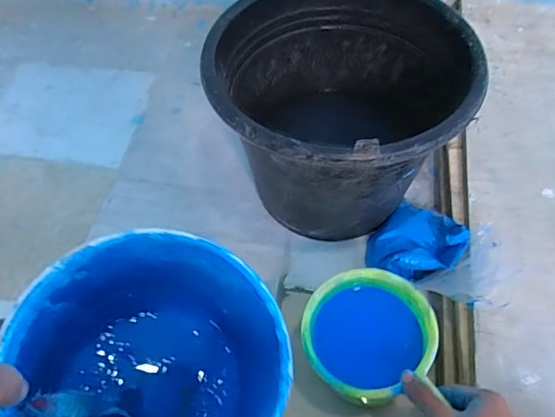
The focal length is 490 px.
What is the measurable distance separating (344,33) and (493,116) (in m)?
0.249

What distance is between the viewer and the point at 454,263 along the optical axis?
1.965 feet

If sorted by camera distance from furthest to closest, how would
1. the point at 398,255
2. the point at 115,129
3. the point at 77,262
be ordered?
1. the point at 115,129
2. the point at 398,255
3. the point at 77,262

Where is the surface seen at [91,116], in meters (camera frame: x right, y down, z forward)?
(-0.320, -0.159, 0.842)

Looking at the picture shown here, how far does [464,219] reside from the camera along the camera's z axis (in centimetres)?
63.1

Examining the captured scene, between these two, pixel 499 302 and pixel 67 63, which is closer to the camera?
pixel 499 302

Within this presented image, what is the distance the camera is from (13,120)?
2.756 feet

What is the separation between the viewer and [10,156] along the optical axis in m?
0.805

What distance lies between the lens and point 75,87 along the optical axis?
2.867 feet

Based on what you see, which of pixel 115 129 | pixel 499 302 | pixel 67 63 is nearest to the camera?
pixel 499 302

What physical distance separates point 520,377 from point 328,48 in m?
0.492

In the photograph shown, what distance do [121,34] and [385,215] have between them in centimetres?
65.1

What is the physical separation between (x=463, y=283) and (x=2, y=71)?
0.853 metres

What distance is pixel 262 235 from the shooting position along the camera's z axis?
0.718 meters

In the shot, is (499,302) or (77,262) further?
(499,302)

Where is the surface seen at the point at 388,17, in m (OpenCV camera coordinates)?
(0.151, -0.259, 0.653)

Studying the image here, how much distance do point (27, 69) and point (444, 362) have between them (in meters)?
0.844

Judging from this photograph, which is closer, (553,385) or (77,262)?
(77,262)

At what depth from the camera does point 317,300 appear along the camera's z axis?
0.532m

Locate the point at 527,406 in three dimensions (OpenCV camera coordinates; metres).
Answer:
(0.253, 0.200, 0.496)

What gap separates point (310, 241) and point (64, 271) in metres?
0.426

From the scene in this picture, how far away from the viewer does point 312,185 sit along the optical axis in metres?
0.564

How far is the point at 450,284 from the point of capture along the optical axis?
591 millimetres
